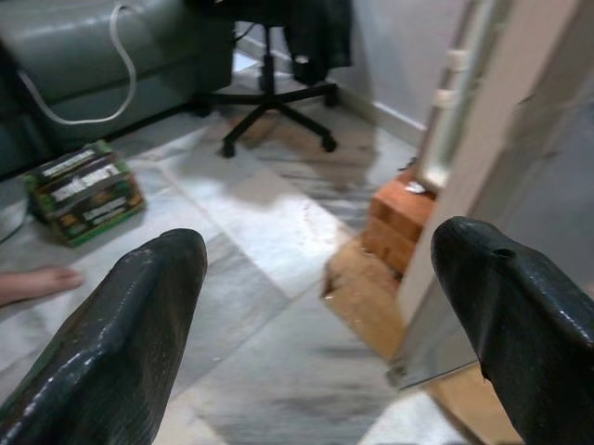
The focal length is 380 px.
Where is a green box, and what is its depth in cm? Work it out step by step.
Position in the image: (83, 190)
Endpoints: (64, 156), (101, 233)
Span in the image = √((101 - 64)² + (233 - 156)²) = 85 px
Physical span ≈ 23.0 cm
Distance = focal length × physical span / span in the image = 380 × 23.0 / 85 = 102.8 cm
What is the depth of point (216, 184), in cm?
119.9
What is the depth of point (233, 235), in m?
1.060
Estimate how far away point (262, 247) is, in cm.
103.0
